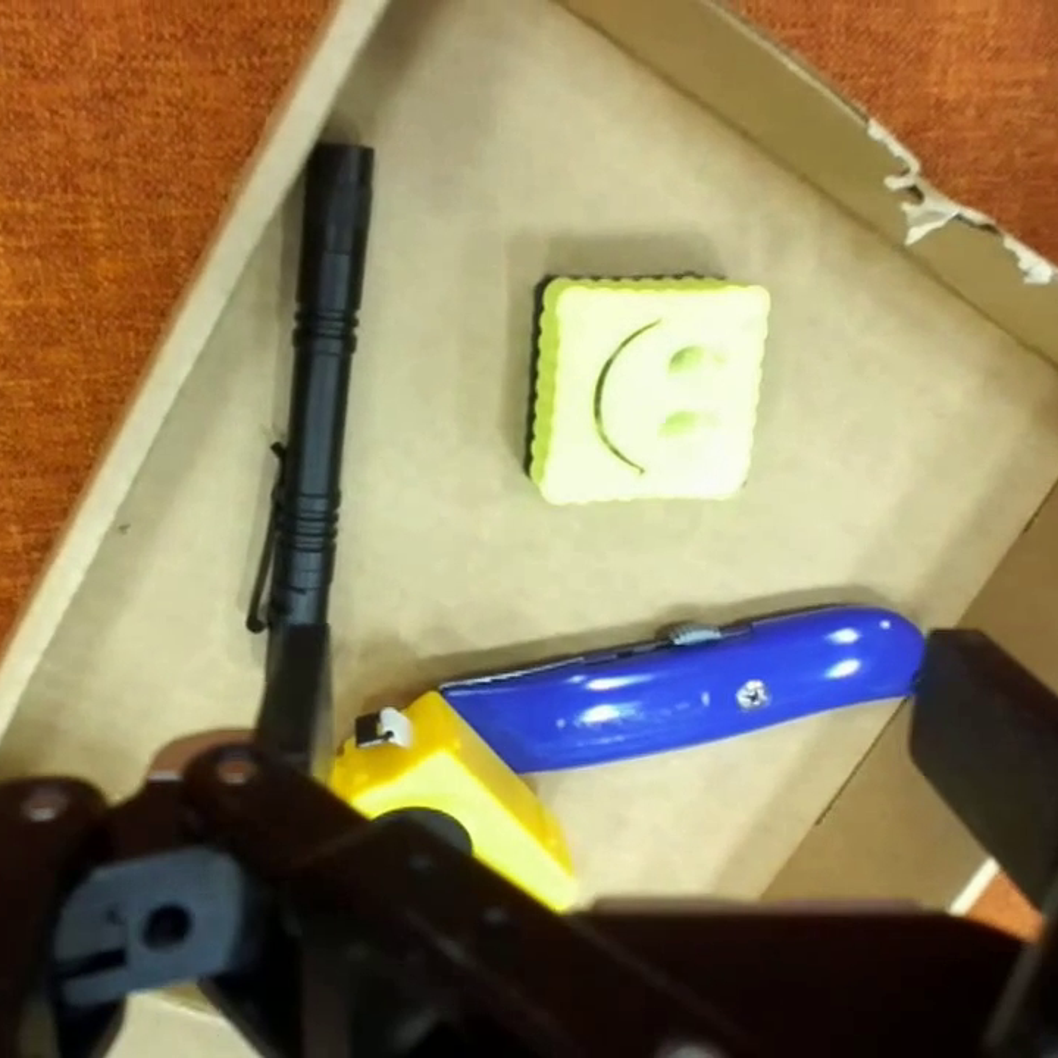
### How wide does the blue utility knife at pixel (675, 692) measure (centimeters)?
approx. 3.2cm

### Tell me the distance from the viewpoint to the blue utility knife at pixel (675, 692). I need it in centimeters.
approx. 28.9cm

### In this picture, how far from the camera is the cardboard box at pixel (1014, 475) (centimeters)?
approx. 30.2cm

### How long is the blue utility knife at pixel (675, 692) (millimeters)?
approx. 126mm

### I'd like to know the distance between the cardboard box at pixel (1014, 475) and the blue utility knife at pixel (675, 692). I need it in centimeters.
approx. 11.5cm

